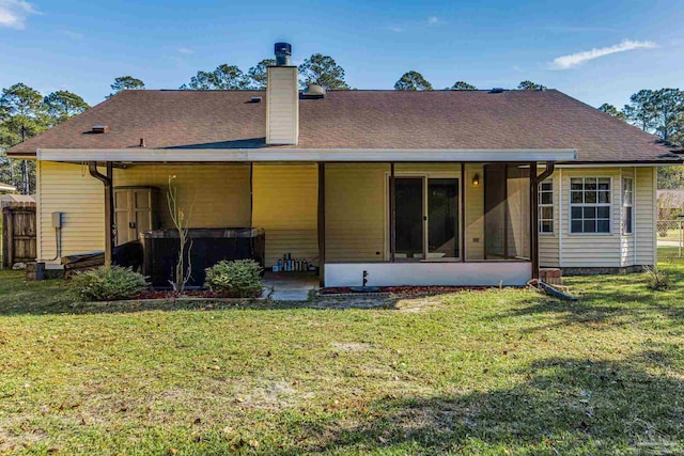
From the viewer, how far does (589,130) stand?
10523 mm

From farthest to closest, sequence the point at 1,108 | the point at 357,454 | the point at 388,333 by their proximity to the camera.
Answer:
the point at 1,108
the point at 388,333
the point at 357,454

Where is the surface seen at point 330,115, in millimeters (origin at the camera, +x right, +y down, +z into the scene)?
(-273, -2730, 10695)

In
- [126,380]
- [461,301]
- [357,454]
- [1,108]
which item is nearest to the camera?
[357,454]

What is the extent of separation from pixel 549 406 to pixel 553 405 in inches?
1.3

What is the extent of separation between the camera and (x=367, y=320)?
18.4 feet

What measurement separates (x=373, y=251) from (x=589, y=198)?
16.2 ft

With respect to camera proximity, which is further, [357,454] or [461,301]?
[461,301]

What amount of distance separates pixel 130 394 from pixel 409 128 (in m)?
7.94

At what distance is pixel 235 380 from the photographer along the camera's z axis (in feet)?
11.8

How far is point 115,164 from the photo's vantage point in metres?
8.83

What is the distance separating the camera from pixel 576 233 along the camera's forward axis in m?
9.66

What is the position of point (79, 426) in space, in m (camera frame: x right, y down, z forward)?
(-1.68, 1.28, 2.82)

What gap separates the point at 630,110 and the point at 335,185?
60785 millimetres

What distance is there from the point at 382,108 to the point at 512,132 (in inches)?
129

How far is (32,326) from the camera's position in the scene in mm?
5281

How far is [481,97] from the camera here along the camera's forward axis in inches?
486

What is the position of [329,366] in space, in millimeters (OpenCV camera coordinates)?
(-110, 1241, 3928)

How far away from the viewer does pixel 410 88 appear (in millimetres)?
32031

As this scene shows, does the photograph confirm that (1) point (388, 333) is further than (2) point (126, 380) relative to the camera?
Yes

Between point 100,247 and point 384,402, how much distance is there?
8882 millimetres

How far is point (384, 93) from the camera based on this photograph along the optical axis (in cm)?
1251

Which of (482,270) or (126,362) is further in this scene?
(482,270)
